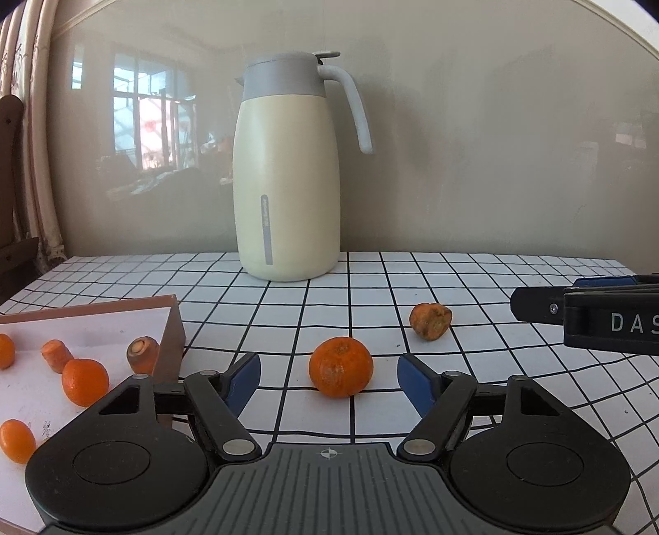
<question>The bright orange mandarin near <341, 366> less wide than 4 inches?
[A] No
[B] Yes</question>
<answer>B</answer>
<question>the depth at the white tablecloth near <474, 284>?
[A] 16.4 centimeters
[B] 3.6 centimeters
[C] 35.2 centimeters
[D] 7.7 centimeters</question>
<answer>C</answer>
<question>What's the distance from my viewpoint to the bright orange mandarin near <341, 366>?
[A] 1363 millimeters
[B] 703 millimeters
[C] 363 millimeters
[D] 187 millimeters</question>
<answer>D</answer>
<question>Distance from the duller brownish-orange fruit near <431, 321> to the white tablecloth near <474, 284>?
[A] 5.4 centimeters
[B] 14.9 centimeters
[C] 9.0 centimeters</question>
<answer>B</answer>
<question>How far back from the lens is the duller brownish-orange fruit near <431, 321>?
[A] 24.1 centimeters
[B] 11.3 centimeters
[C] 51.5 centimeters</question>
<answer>A</answer>
